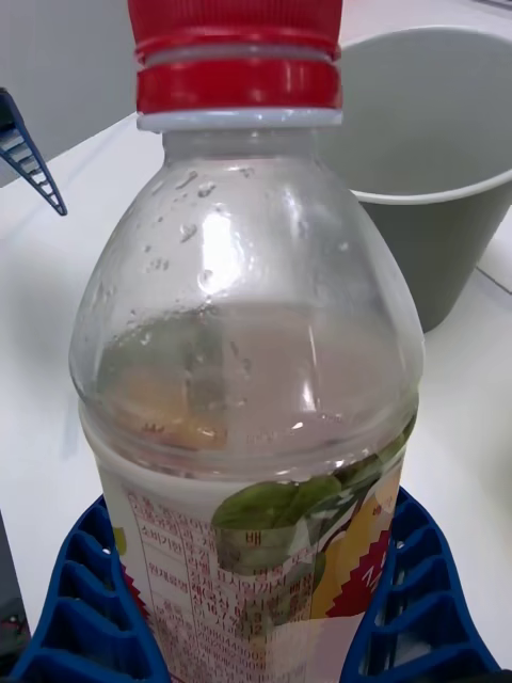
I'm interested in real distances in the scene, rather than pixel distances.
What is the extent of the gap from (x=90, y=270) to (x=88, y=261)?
18 mm

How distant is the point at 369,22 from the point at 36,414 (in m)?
0.88

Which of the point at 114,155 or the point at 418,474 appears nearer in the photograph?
the point at 418,474

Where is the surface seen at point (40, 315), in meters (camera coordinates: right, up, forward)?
(-0.297, 0.041, 0.585)

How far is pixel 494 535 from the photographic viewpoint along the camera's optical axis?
1.184 feet

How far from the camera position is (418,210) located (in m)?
0.27

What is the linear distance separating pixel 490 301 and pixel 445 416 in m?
0.15

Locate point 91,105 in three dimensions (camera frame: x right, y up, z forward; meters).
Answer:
(-0.324, 0.484, 0.837)

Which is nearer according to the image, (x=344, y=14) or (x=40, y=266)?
(x=40, y=266)

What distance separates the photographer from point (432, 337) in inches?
18.26

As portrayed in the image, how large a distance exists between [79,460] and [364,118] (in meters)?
0.46

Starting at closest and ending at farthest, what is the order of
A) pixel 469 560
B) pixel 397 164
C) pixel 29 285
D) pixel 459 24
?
pixel 469 560 < pixel 397 164 < pixel 29 285 < pixel 459 24

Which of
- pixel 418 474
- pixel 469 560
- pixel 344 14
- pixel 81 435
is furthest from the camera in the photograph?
pixel 344 14

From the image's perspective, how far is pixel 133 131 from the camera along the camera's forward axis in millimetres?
769

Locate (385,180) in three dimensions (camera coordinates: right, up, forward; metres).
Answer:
(0.145, 0.178, 0.452)

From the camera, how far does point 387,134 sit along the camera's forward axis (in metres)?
0.41

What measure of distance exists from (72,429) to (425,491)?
1.263ft

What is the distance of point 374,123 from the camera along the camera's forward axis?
15.87 inches

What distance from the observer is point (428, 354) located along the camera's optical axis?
1.491 feet

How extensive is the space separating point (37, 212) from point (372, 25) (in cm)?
70.1

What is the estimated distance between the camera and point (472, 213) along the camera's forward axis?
0.28 m

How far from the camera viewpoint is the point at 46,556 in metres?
0.41

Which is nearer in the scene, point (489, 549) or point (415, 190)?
point (489, 549)
